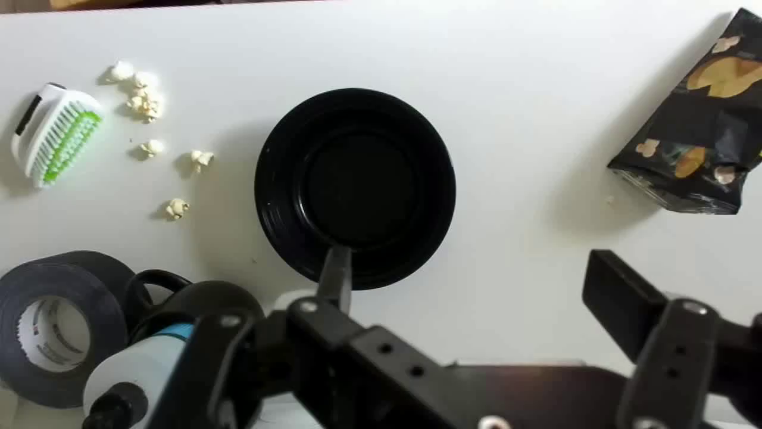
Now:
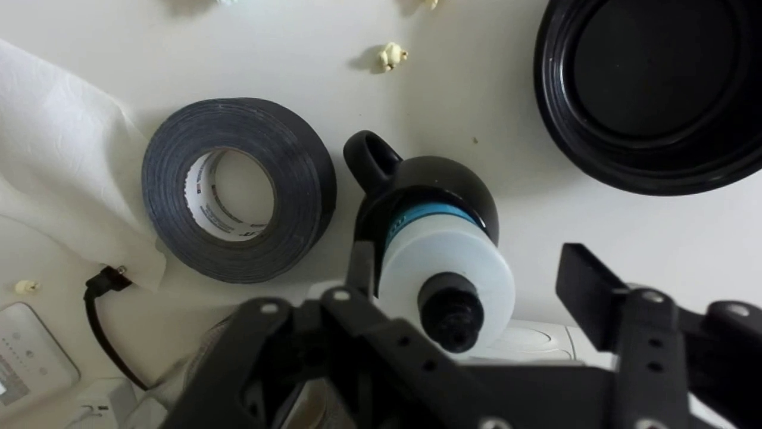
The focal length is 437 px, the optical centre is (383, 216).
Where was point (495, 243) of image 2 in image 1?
hidden
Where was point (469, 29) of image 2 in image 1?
[232, 182]
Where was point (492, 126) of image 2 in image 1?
[264, 249]
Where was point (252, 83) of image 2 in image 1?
[78, 239]
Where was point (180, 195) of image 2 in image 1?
[13, 340]
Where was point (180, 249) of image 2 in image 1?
[17, 385]
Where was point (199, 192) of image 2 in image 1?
[36, 333]
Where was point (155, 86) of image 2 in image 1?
[2, 251]
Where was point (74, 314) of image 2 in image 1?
out of view
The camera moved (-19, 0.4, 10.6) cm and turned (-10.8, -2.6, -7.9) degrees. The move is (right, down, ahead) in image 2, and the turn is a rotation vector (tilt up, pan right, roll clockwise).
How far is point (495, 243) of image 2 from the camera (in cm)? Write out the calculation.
Same point in image 1: hidden, so can't triangulate
Estimated depth ≈ 27.9 cm
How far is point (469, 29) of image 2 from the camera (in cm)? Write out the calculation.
Same point in image 1: (232, 182)
Lens distortion: small
Corrected for the turn = (232, 182) rotated by (10.8, 2.6, 7.9) degrees = (261, 78)
Disparity in x = 261 - 469 = -208 px
Pixels from centre = 261 - 383 = -122 px
Depth = (focal length × move right - pixels from centre × move ahead) / disparity = (437 × (-19) - (-122) × 10.6) / (-208) = (-8303 - (-1293.2)) / (-208) = -7009.8 / (-208) = 33.7 cm
